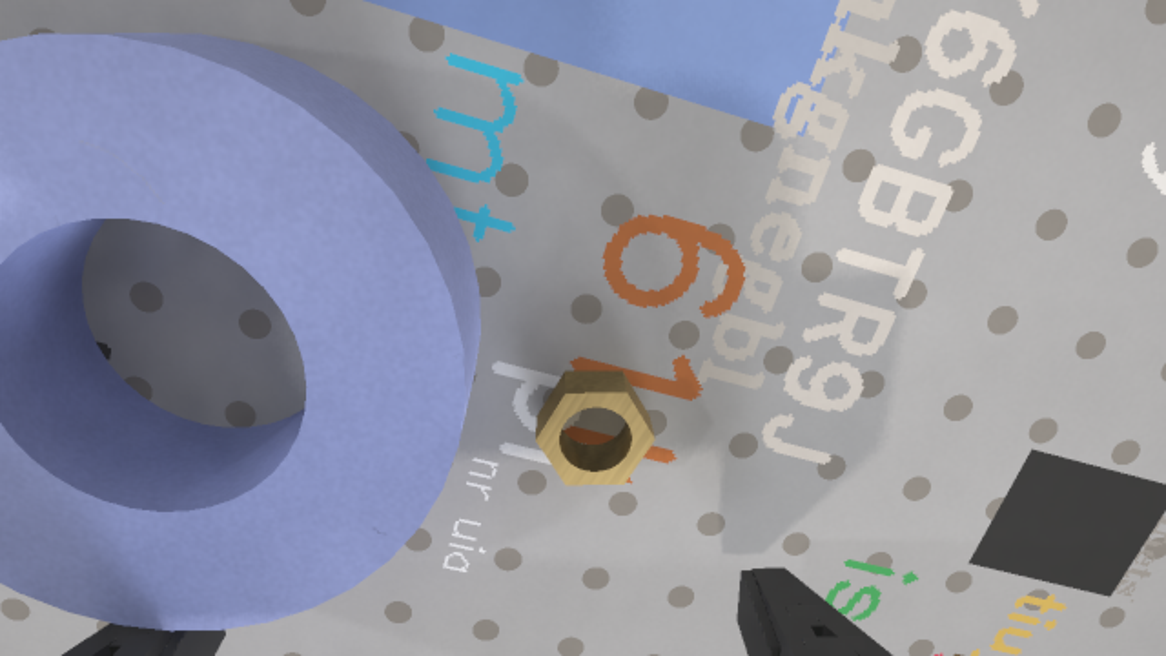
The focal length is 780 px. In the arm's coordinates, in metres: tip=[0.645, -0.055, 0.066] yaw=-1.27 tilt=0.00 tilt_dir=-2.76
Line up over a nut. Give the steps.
Nut: pixel (602, 456)
Where the gripper would land: (488, 560)
Error right in the image ~ 0.016 m
Error up in the image ~ 0.018 m
Image right, in the arm's axes = (cos(yaw), sin(yaw)) = (cos(-1.27), sin(-1.27)) = (0.296, -0.955)
Image up, in the arm's axes = (-sin(yaw), cos(yaw)) = (0.955, 0.296)
Move = error right * image right + error up * image up = 0.016 * (0.296, -0.955) + 0.018 * (0.955, 0.296) = (0.022, -0.010) m
Target = tip + move = (0.645, -0.055) + (0.022, -0.010) = (0.667, -0.065) m
Length of the move = sqrt(0.022**2 + (-0.010)**2) = 0.024 m
Already lined up (within 0.02 m)? 0.024 >= 0.02, so no
